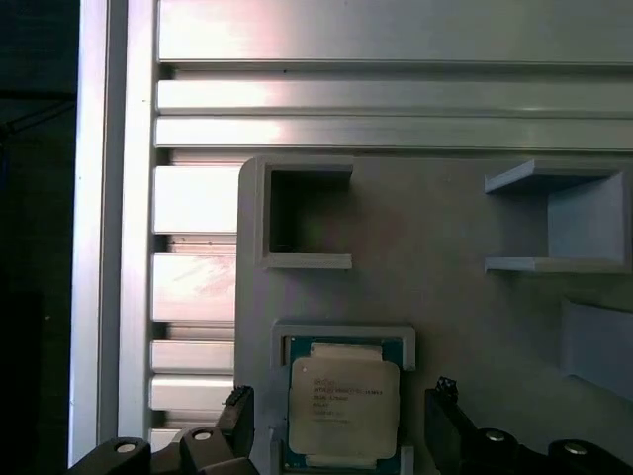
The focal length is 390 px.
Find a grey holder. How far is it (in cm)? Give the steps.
Position in the image: (587, 195)
Edges: (557, 161), (557, 271)
Span in pixels = 271 - 161 = 110 px
Actual span ~ 3.7 cm
Depth = focal length * actual span / span in pixels = 390 * 3.7 / 110 = 13.1 cm
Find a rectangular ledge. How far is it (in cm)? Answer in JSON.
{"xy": [519, 264], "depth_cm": 13.8}
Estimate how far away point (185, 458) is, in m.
0.101
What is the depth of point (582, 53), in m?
0.176
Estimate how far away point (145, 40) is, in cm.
18.0
